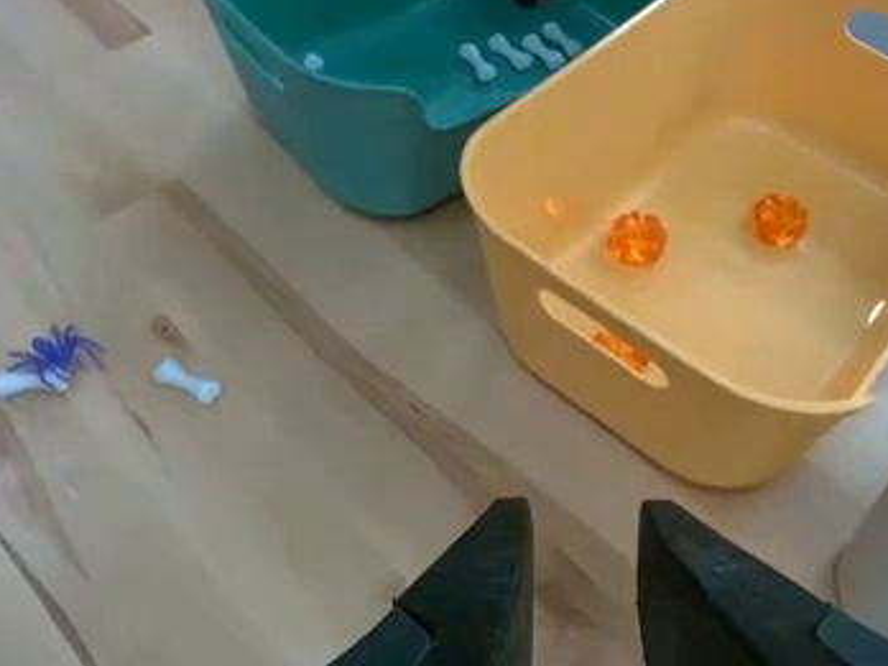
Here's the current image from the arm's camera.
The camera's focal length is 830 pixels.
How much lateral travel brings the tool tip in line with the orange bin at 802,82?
11.0 cm right
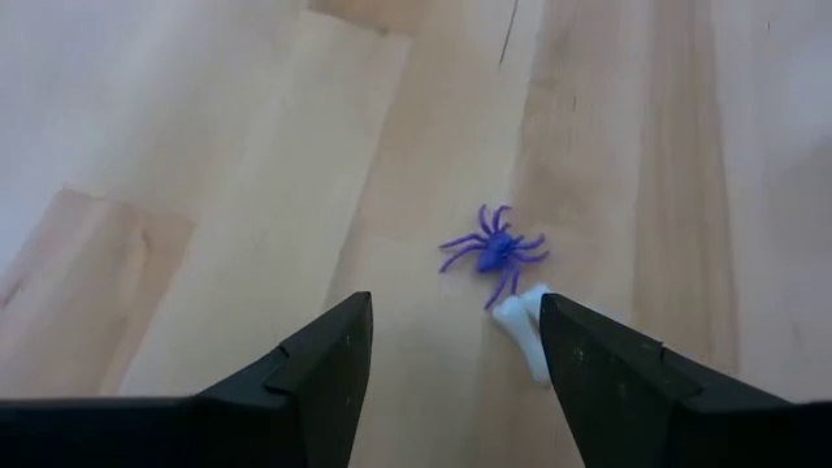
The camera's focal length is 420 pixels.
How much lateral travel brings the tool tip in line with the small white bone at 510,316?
1.6 cm right
